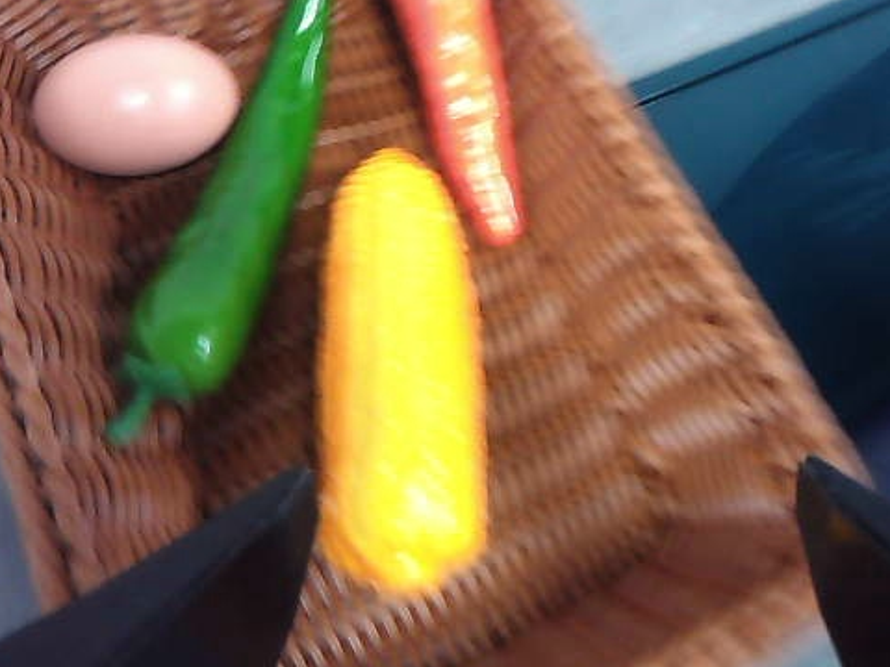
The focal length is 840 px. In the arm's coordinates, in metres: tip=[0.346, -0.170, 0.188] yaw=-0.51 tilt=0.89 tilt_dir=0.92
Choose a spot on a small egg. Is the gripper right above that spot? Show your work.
Small egg: pixel (132, 100)
Where the gripper would land: (482, 630)
Gap right in the picture ≈ -0.119 m
Gap up in the picture ≈ 0.145 m
Picture right, in the arm's axes = (cos(yaw), sin(yaw)) = (cos(-0.51), sin(-0.51)) = (0.873, -0.488)
Picture up, in the arm's axes = (-sin(yaw), cos(yaw)) = (0.488, 0.873)
Move = gap right × picture right + gap up × picture up = -0.119 × (0.873, -0.488) + 0.145 × (0.488, 0.873) = (-0.033, 0.185) m
Goal = tip + move = (0.346, -0.170) + (-0.033, 0.185) = (0.313, 0.015) m
Distance to move = √((-0.033)² + 0.185²) = 0.188 m
Lined up (within 0.02 m)? 0.188 ≥ 0.02, so no
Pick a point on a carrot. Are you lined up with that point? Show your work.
Carrot: pixel (444, 23)
Where the gripper would land: (482, 630)
Gap right in the picture ≈ -0.026 m
Gap up in the picture ≈ 0.186 m
Picture right, in the arm's axes = (cos(yaw), sin(yaw)) = (cos(-0.51), sin(-0.51)) = (0.873, -0.488)
Picture up, in the arm's axes = (-sin(yaw), cos(yaw)) = (0.488, 0.873)
Move = gap right × picture right + gap up × picture up = -0.026 × (0.873, -0.488) + 0.186 × (0.488, 0.873) = (0.068, 0.175) m
Goal = tip + move = (0.346, -0.170) + (0.068, 0.175) = (0.414, 0.005) m
Distance to move = √(0.068² + 0.175²) = 0.188 m
Lined up (within 0.02 m)? 0.188 ≥ 0.02, so no
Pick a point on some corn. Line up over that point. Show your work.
Corn: pixel (397, 373)
Where the gripper would land: (482, 630)
Gap right in the picture ≈ -0.030 m
Gap up in the picture ≈ 0.059 m
Picture right, in the arm's axes = (cos(yaw), sin(yaw)) = (cos(-0.51), sin(-0.51)) = (0.873, -0.488)
Picture up, in the arm's axes = (-sin(yaw), cos(yaw)) = (0.488, 0.873)
Move = gap right × picture right + gap up × picture up = -0.030 × (0.873, -0.488) + 0.059 × (0.488, 0.873) = (0.003, 0.066) m
Goal = tip + move = (0.346, -0.170) + (0.003, 0.066) = (0.349, -0.104) m
Distance to move = √(0.003² + 0.066²) = 0.066 m
Lined up before the move (within 0.02 m)? 0.066 ≥ 0.02, so no
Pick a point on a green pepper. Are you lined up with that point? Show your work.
Green pepper: pixel (240, 238)
Where the gripper would land: (482, 630)
Gap right in the picture ≈ -0.082 m
Gap up in the picture ≈ 0.105 m
Picture right, in the arm's axes = (cos(yaw), sin(yaw)) = (cos(-0.51), sin(-0.51)) = (0.873, -0.488)
Picture up, in the arm's axes = (-sin(yaw), cos(yaw)) = (0.488, 0.873)
Move = gap right × picture right + gap up × picture up = -0.082 × (0.873, -0.488) + 0.105 × (0.488, 0.873) = (-0.020, 0.132) m
Goal = tip + move = (0.346, -0.170) + (-0.020, 0.132) = (0.326, -0.038) m
Distance to move = √((-0.020)² + 0.132²) = 0.134 m
Lined up (within 0.02 m)? 0.134 ≥ 0.02, so no
